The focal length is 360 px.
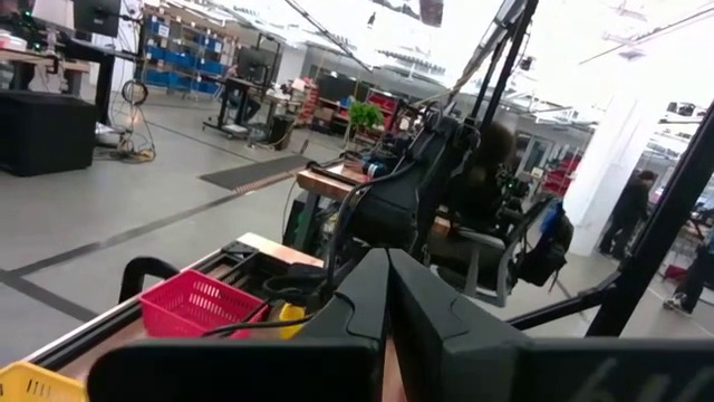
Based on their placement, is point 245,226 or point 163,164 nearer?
point 245,226

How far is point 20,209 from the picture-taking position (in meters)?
2.283

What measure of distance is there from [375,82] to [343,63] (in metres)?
0.589

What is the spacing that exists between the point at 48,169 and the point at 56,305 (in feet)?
5.700

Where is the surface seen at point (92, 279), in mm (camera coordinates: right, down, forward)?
(-1414, 401, 1890)

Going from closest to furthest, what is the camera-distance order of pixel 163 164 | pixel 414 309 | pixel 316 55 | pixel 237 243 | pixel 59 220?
1. pixel 414 309
2. pixel 237 243
3. pixel 59 220
4. pixel 163 164
5. pixel 316 55

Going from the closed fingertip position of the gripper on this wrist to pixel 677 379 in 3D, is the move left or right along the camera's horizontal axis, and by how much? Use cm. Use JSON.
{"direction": "right", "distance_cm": 2.1}

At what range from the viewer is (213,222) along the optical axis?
2939mm

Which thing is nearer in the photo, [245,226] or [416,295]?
[416,295]

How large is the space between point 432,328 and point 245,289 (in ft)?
2.313

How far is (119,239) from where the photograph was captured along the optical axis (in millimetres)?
2321

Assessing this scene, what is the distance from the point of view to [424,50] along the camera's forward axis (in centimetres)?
510.5

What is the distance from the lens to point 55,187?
2.694 metres

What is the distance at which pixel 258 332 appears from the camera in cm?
58.6

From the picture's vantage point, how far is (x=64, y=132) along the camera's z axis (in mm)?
2860

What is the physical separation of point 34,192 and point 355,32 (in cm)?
435.2

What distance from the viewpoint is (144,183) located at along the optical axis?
3229mm

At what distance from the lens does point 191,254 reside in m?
2.423

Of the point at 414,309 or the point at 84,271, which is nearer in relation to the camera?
the point at 414,309

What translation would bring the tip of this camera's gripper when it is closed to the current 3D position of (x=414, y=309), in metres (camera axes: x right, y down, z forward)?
(0.001, 0.002, -0.037)

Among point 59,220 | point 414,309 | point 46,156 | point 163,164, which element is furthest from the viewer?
point 163,164

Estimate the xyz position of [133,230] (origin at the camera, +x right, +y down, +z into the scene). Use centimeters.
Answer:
(-155.9, 18.4, 247.2)

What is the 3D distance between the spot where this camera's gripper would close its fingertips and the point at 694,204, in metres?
0.700

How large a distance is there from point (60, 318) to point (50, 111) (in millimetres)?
1937

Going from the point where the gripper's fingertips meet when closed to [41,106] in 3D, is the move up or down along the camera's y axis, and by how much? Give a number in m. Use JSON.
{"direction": "up", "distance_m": 0.739}

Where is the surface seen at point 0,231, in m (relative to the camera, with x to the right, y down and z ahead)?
(-2.033, 0.157, 2.027)

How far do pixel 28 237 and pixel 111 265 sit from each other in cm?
49.7
